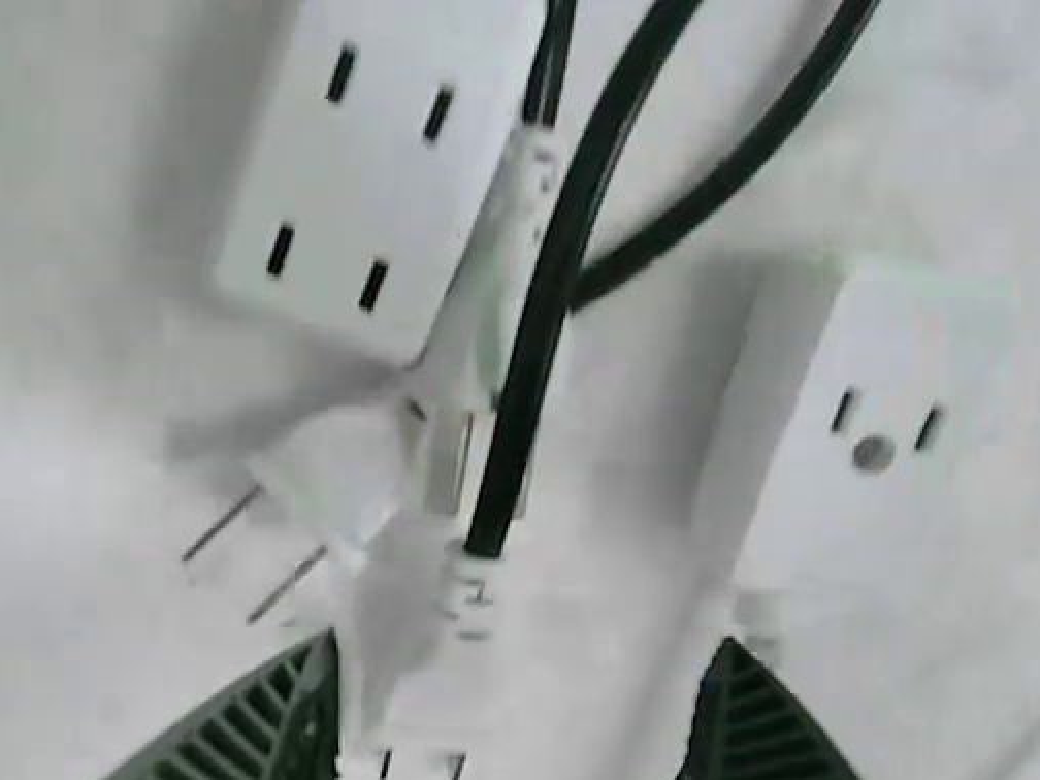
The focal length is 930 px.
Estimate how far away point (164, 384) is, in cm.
14.0
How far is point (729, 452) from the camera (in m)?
0.14
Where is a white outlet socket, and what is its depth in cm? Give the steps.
Location: (391, 102)
Edges: (260, 110), (487, 186)
Apparent size = √((487 - 260)² + (186 - 110)²) = 239 px
True size ≈ 2.9 cm
Distance from the camera = focal length · true size / apparent size = 930 · 2.9 / 239 = 11.3 cm
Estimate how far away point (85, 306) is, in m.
0.14
